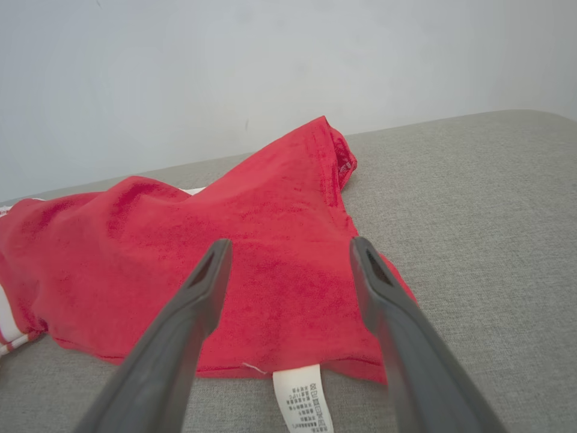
What is the direct line distance between point (514,334) and the garment seen at (253,258)?
approx 157 mm
Length of the straight line joining point (246,287) and point (290,65)?
approx 490 mm
Distance of point (262,307) from the lens?
About 175 mm.
More than 380 mm between the camera and point (246,287)? (yes/no)
no
What's the depth to point (290,65)?
About 554 mm from the camera.
Does the garment seen at (253,258) fall at a range of less than 80 mm from the camera? (yes/no)
no
